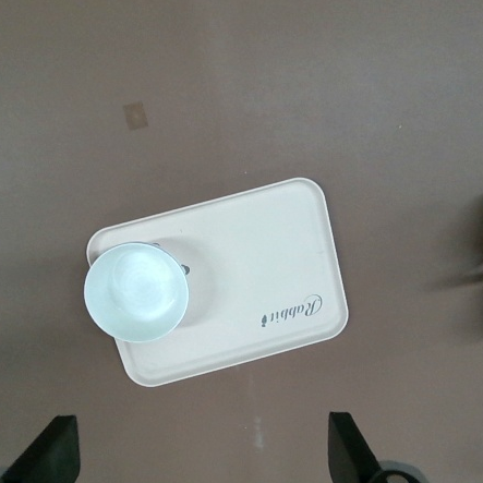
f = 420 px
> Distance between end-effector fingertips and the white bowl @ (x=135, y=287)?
The gap from the gripper tips to the white bowl @ (x=135, y=287) is around 15.0 inches.
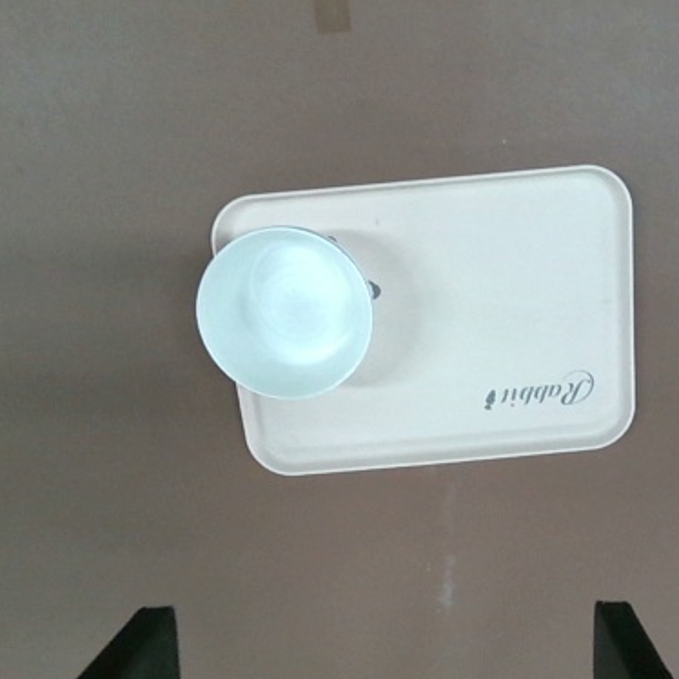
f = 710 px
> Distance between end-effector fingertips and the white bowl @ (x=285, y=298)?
The gap from the gripper tips to the white bowl @ (x=285, y=298) is around 14.9 inches.
